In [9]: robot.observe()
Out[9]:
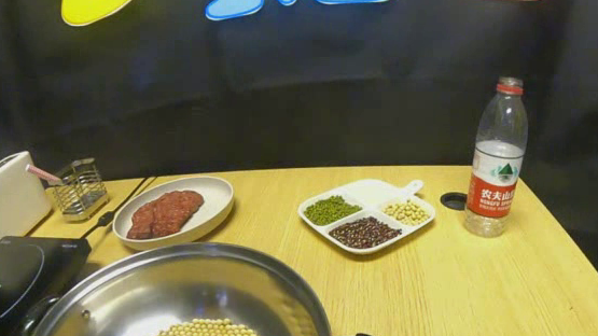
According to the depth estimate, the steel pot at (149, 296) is 31 cm from the camera.
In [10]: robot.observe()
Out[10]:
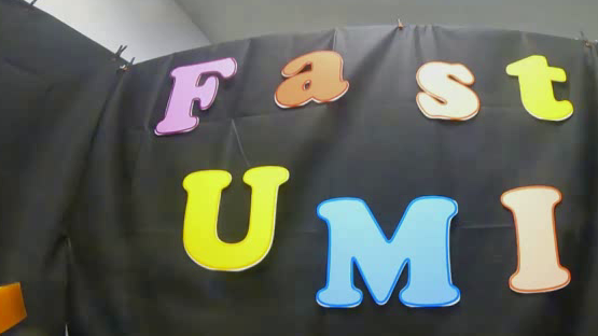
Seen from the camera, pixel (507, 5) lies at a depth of 194 cm.
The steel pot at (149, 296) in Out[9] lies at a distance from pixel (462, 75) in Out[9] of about 63 cm.
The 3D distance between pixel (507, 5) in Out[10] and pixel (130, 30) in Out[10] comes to 264 cm.
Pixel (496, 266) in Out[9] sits 33 cm from the camera.
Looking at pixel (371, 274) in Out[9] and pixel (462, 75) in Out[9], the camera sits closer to pixel (371, 274) in Out[9].
